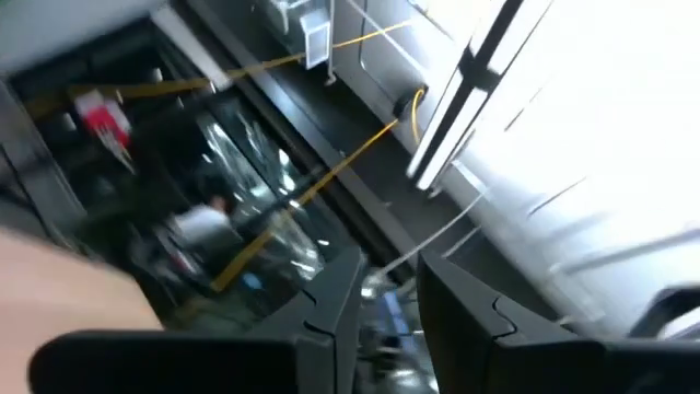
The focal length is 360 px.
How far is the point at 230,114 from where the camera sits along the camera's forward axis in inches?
120.40

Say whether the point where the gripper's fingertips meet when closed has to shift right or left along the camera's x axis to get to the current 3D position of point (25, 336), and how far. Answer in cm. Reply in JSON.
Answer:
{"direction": "left", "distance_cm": 31.4}

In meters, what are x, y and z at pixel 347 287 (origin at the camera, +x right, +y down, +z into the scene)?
(-0.001, 0.019, 0.078)

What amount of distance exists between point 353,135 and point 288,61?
0.900 meters

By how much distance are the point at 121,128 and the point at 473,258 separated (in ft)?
9.452

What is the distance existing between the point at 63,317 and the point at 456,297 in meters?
0.477

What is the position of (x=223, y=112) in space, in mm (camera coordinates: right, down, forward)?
(-1119, -775, 3053)

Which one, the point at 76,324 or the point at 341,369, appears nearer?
the point at 341,369

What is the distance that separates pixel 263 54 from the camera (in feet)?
10.058

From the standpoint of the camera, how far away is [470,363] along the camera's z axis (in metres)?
0.068

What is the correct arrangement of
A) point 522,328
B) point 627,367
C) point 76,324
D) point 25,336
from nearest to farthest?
point 627,367 < point 522,328 < point 25,336 < point 76,324

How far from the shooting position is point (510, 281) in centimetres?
247.5

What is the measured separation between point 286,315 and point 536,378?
1.62 inches

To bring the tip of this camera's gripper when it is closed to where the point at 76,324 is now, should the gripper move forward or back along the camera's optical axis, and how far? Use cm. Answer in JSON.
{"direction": "forward", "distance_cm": 29.3}

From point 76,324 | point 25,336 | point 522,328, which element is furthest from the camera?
point 76,324

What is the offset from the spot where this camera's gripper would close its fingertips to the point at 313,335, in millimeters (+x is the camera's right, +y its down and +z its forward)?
(-16, 2, -53)

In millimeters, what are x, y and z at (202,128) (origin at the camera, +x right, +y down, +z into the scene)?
(-1279, -624, 3007)

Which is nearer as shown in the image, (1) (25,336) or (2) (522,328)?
(2) (522,328)

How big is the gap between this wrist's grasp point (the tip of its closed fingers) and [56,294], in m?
0.472

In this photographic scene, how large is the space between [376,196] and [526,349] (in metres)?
2.683

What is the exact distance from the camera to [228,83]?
3065 millimetres

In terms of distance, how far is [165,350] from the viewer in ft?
0.118

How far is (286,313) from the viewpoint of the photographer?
0.066 m

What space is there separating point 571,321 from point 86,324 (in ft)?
8.614

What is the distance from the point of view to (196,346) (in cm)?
3.6

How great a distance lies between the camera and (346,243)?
2.758 m

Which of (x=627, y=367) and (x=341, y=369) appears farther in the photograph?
(x=341, y=369)
